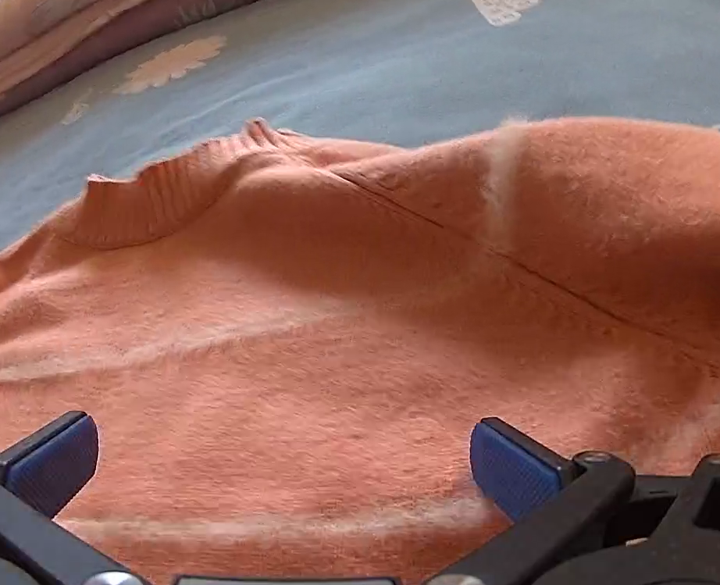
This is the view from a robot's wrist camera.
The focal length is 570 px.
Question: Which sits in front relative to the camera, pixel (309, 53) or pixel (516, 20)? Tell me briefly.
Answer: Pixel (516, 20), by the look of it.

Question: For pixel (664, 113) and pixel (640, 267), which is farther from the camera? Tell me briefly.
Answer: Pixel (664, 113), by depth.

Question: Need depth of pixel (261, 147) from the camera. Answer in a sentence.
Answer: The camera is 11.7 inches from pixel (261, 147).

